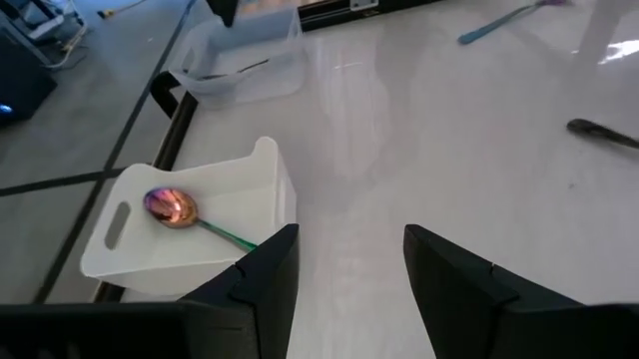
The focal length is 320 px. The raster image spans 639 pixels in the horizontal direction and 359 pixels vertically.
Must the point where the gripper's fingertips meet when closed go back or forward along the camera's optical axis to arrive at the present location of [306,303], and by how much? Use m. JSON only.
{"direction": "forward", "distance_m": 0.206}

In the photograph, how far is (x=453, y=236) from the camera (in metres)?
0.311

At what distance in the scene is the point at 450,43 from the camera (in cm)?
47.4

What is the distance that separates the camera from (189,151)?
0.494 m

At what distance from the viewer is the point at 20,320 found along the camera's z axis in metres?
0.035

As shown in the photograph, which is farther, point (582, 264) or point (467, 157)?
point (467, 157)

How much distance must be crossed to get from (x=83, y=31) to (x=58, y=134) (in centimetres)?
182.0

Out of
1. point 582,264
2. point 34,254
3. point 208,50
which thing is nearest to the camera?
point 582,264

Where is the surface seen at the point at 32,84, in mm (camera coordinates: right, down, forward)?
(-2397, -817, 2644)

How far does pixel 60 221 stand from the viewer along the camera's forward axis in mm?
1713

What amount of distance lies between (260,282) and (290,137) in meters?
0.396

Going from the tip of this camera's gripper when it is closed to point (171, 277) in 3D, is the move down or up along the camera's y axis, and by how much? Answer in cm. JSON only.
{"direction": "down", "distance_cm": 6.9}

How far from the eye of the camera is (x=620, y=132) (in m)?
0.324

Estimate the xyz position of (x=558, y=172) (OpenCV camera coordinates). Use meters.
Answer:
(0.235, -0.011, 0.318)

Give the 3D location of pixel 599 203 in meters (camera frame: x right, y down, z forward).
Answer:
(0.253, 0.019, 0.291)

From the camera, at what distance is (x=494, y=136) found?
362 millimetres

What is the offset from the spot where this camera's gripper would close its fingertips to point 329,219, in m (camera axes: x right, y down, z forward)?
(-0.002, 0.022, 0.249)

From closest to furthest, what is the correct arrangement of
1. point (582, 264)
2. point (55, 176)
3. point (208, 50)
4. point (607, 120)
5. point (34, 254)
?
point (582, 264) → point (607, 120) → point (208, 50) → point (34, 254) → point (55, 176)

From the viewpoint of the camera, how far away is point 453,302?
0.242 feet

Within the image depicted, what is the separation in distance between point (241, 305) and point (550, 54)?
1.650ft

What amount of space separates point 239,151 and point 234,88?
0.120m

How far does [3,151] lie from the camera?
2.368 metres

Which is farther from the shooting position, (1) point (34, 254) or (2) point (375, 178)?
(1) point (34, 254)

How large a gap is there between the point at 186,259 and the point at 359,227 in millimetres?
206

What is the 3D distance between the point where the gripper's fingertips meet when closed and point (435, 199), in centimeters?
25.3

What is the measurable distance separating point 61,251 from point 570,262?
1.999 metres

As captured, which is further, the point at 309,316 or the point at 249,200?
the point at 249,200
